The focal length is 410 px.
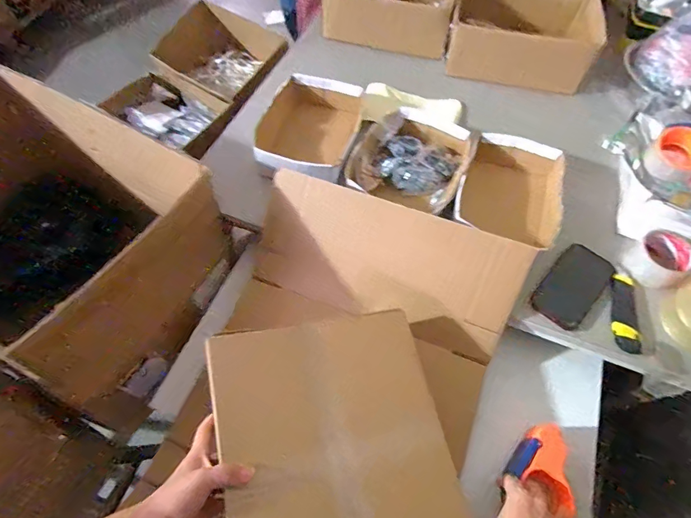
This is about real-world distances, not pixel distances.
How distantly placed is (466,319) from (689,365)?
0.343 m

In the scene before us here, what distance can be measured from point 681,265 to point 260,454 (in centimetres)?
73.5

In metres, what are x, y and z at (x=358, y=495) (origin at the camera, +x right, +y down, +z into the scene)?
(0.017, 0.298, 0.517)

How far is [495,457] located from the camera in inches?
24.62

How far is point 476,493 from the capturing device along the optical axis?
1.990 ft

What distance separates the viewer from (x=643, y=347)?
64.7 centimetres

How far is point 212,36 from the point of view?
1.289m

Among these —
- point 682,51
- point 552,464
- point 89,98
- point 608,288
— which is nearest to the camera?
point 552,464

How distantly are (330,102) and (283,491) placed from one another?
760mm

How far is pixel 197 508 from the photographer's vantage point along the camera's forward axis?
0.421m

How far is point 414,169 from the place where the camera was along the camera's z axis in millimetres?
791

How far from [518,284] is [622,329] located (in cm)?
19.1

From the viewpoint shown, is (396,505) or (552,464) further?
(552,464)

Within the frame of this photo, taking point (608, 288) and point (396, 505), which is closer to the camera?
point (396, 505)

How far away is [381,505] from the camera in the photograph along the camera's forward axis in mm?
516

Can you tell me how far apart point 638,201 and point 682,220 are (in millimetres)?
71

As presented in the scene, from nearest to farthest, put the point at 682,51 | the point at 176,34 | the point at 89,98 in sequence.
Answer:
the point at 682,51 → the point at 89,98 → the point at 176,34

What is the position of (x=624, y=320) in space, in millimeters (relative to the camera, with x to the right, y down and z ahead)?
(458, 101, 671)

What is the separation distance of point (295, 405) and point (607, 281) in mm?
566

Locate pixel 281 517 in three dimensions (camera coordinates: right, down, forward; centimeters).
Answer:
(-7.2, 29.3, 46.4)

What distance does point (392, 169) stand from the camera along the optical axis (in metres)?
0.787

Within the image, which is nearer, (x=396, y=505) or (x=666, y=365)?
(x=396, y=505)

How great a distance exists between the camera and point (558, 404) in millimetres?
682
